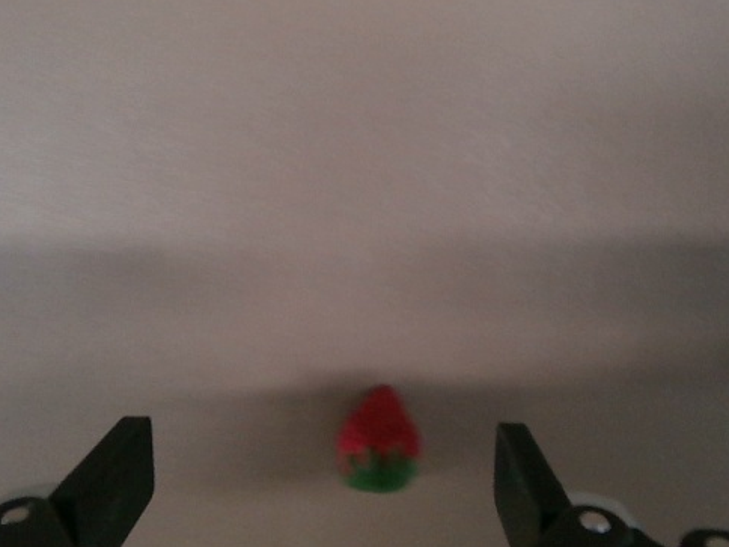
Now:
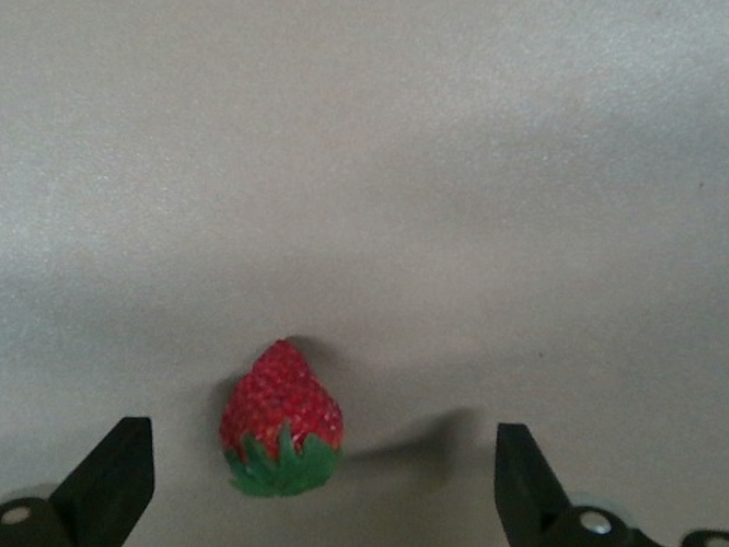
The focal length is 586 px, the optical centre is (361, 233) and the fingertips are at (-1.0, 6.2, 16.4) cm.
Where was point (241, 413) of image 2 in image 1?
[351, 434]
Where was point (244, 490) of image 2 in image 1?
[351, 485]
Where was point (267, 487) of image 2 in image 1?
[366, 485]
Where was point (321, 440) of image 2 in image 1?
[406, 455]
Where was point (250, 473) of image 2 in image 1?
[355, 476]
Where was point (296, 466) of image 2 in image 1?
[387, 474]
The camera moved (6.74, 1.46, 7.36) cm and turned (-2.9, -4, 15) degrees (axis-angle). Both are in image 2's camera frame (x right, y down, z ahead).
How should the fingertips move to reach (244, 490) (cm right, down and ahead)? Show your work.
Same point in image 1: (351, 485)
Lens distortion: small
With the camera's turn undone = (351, 485) rotated by (2.9, 4, -15) degrees = (452, 441)
Shift in x = 452 - 244 = 208 px
Pixels from centre = 452 - 361 = 91 px
Depth = (focal length * move right - pixels from centre * move ahead) / shift = (586 * 6.74 - 91 * 7.36) / 208 = (3949.64 - 669.76) / 208 = 3279.88 / 208 = 15.8 cm
Right of the camera = (x - centre x) * depth / focal length = (244 - 361) * 15.8 / 586 = -3.2 cm
Down from the camera = (y - centre y) * depth / focal length = (490 - 233) * 15.8 / 586 = 6.9 cm
From the fingertips = (right, down, depth) - fingertips = (-3.2, 6.9, 15.8) - (-1.0, 6.2, 16.4) = (-2.2, 0.7, -0.6) cm
Between the fingers? maybe
